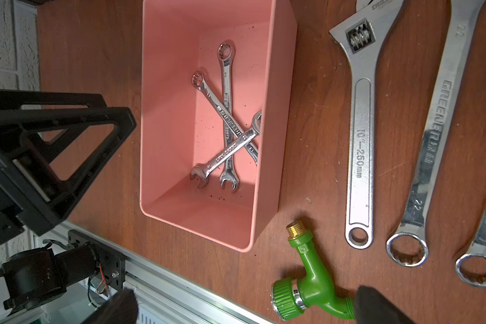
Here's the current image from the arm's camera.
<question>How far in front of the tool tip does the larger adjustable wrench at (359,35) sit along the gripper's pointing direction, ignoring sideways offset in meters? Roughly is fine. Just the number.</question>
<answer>0.18</answer>
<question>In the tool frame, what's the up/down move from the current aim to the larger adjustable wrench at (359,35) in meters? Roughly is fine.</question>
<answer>up 0.10</answer>
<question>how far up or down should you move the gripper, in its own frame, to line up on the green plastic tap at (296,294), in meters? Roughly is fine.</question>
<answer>down 0.13</answer>
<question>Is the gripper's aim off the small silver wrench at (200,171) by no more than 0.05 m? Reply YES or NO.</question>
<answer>NO</answer>
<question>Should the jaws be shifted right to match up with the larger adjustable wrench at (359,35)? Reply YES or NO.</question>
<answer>YES</answer>
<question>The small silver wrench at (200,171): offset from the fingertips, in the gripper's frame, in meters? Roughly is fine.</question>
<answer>left 0.07, down 0.06, forward 0.23</answer>
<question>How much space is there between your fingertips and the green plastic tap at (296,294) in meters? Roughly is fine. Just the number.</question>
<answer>0.17</answer>
